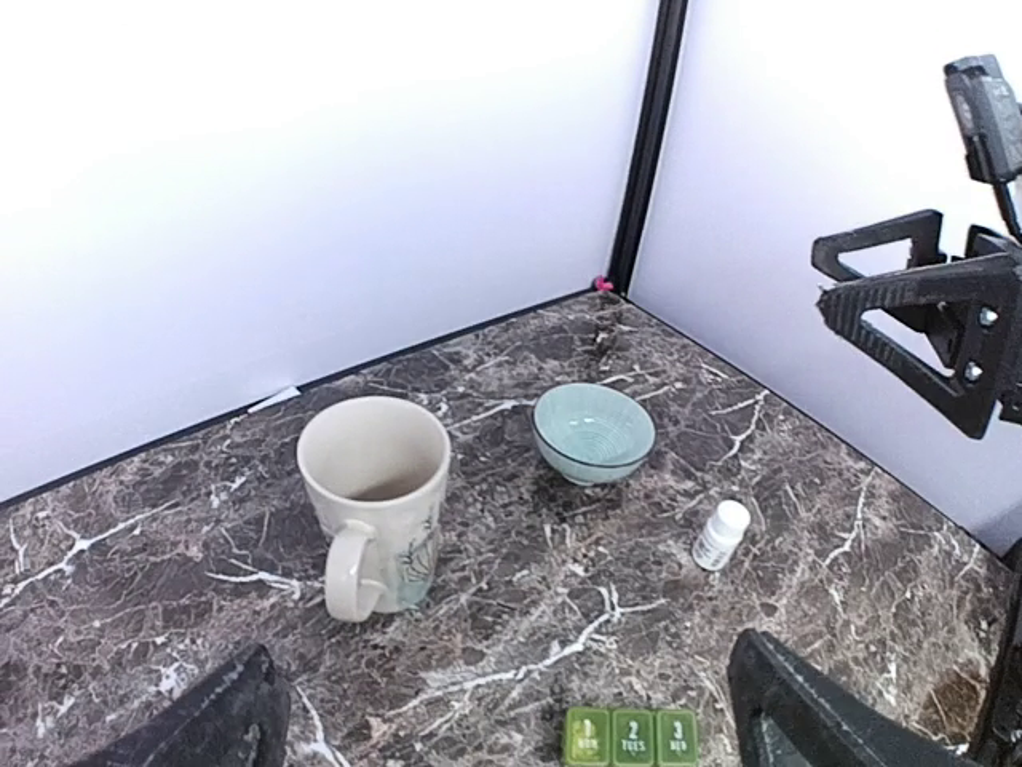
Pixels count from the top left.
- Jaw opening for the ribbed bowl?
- 10.6 cm.
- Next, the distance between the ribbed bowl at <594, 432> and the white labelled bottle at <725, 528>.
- 16.2 cm.
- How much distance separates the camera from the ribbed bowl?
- 51.8 cm.
